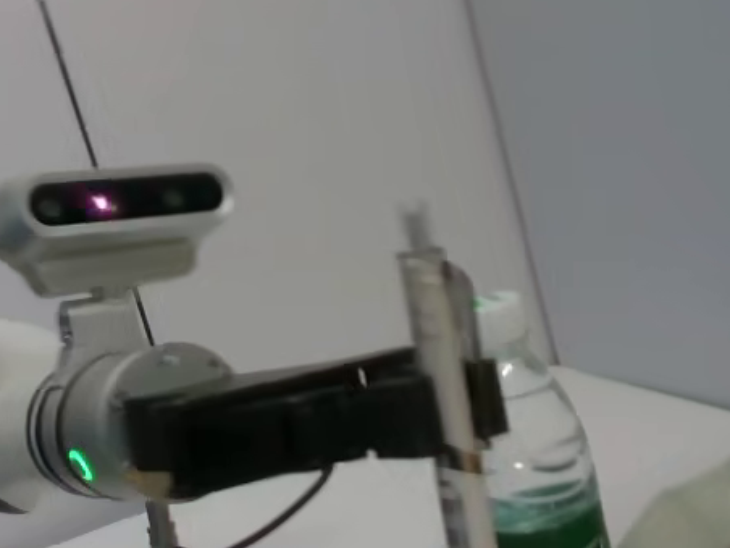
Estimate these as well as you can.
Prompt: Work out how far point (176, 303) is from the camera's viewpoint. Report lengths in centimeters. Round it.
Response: 83 centimeters

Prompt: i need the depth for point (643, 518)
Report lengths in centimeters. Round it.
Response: 47 centimeters

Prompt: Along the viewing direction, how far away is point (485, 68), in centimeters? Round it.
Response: 88 centimeters

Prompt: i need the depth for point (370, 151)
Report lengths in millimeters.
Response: 866 millimeters

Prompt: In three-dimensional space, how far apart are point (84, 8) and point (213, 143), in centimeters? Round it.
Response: 14 centimeters

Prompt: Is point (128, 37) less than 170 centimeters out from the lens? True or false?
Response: True

